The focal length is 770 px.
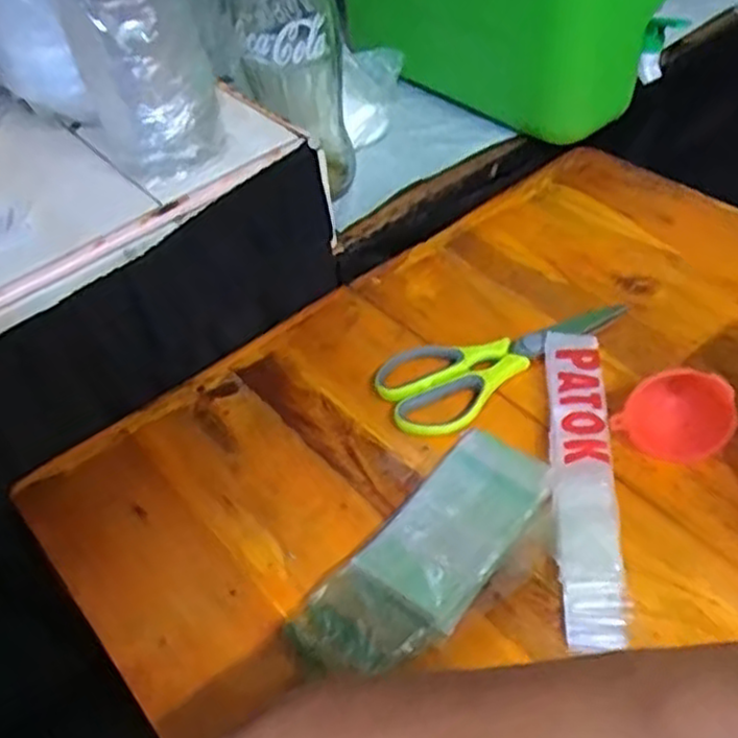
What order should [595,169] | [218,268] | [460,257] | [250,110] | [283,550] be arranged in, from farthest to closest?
1. [595,169]
2. [460,257]
3. [250,110]
4. [218,268]
5. [283,550]

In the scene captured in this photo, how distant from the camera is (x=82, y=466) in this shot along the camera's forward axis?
538 mm

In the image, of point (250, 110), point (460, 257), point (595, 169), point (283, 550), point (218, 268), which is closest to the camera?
point (283, 550)

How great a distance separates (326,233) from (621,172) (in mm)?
308

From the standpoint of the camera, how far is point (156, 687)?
0.429 metres

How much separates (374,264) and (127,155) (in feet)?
0.714

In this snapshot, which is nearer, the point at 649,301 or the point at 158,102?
the point at 158,102

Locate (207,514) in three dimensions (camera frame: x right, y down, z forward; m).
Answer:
(-0.106, 0.096, 0.510)

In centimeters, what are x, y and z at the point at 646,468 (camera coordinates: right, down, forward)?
(17.9, 6.4, 49.2)

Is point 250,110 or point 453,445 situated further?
point 250,110

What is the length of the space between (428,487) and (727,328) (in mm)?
264

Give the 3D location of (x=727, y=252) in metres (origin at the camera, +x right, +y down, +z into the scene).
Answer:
(0.291, -0.095, 0.623)

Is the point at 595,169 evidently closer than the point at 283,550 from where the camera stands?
No

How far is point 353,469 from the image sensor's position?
519mm

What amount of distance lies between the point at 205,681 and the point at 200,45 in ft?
1.288

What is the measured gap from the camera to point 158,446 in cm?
54.9

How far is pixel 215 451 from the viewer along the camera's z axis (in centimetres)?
54.4

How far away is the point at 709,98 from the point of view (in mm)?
900

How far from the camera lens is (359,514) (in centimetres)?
48.9

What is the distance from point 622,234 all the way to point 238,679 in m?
0.463

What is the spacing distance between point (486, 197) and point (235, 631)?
0.441 metres

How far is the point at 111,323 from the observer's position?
0.511 m

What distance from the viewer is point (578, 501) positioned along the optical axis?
466mm
